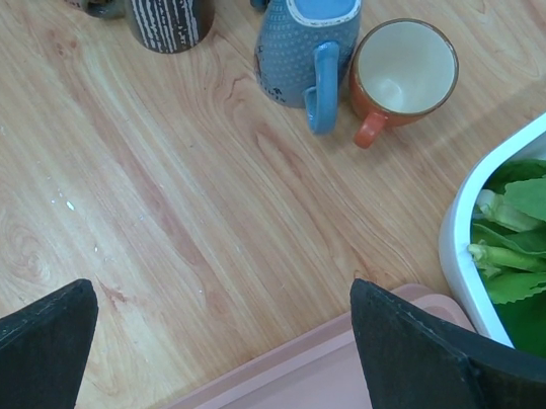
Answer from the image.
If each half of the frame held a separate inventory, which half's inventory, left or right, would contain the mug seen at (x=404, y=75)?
Right
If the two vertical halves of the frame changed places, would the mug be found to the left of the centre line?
Yes
